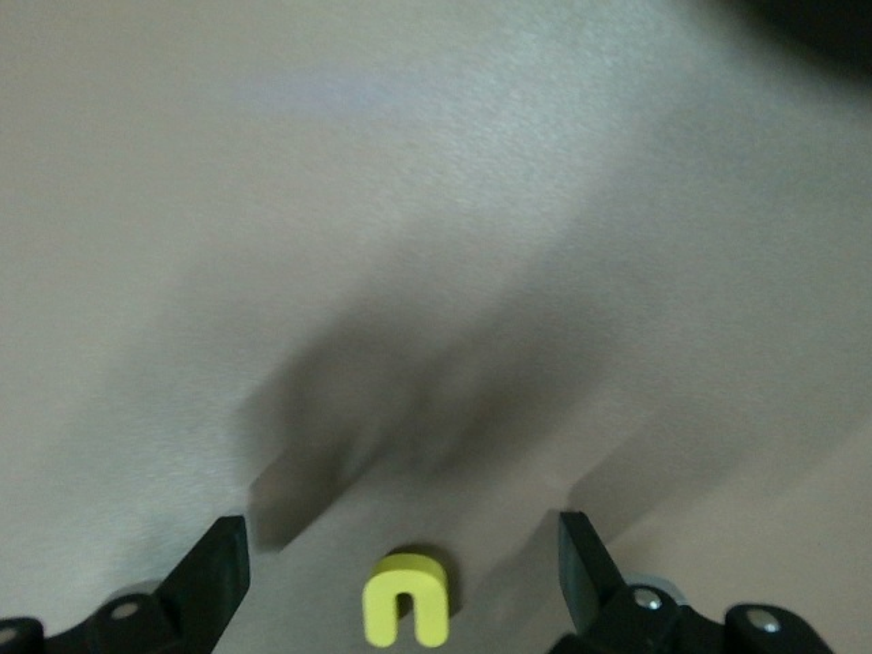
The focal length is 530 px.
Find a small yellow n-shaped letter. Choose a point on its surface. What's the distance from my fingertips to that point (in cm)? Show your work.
Where the fingertips would meet: at (404, 521), depth ~ 16.4 cm
Small yellow n-shaped letter: at (416, 575), depth ~ 14.5 cm
Forward = object depth - fingertip depth = 14.5 - 16.4 = -1.9 cm
Right of the fingertips ~ 0.5 cm
Down from the fingertips ~ 0.8 cm
Distance = sqrt(forward**2 + right**2 + down**2) = sqrt((-1.9)**2 + 0.5**2 + 0.8**2) = 2.1 cm
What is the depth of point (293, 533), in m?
0.15
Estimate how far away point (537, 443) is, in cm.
14.6
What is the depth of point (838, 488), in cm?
14.5
